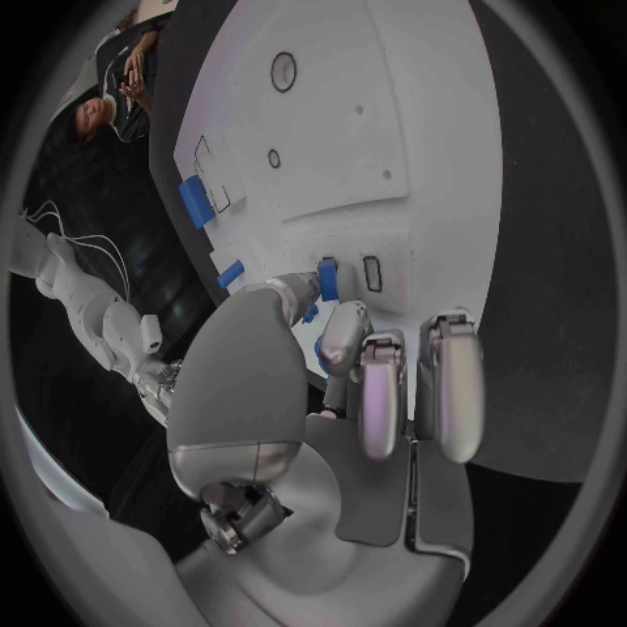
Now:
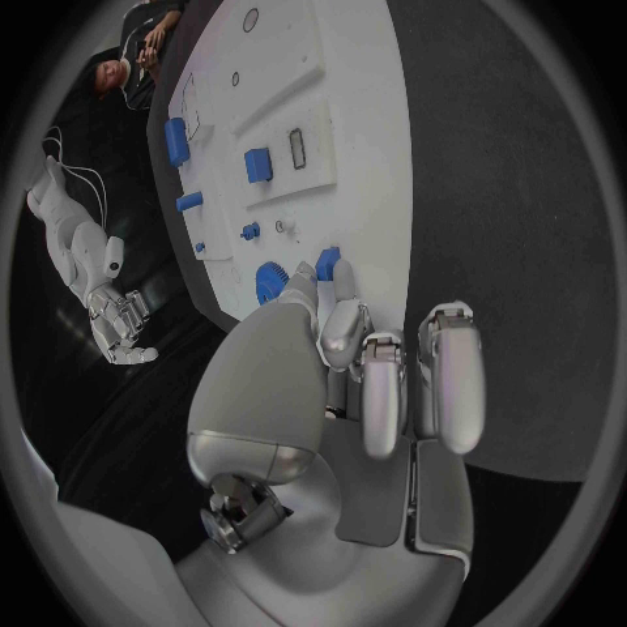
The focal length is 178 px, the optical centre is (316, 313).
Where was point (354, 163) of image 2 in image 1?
[430, 298]
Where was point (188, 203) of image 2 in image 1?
[229, 277]
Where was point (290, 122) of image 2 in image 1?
[365, 245]
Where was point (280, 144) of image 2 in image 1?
[350, 260]
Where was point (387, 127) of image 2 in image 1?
[468, 277]
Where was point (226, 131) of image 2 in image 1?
[266, 209]
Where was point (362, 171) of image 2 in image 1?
[437, 306]
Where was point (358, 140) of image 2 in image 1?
[438, 280]
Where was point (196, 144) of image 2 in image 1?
[222, 206]
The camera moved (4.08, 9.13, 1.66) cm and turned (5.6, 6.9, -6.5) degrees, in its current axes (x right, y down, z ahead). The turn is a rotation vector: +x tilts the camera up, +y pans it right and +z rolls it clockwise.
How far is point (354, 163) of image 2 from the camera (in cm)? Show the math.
Match in image 1: (430, 298)
Lens distortion: too large to triangulate
Depth ≈ 10.2 cm
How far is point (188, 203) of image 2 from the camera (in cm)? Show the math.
Match in image 1: (229, 277)
Lens distortion: too large to triangulate
Depth ≈ 18.9 cm
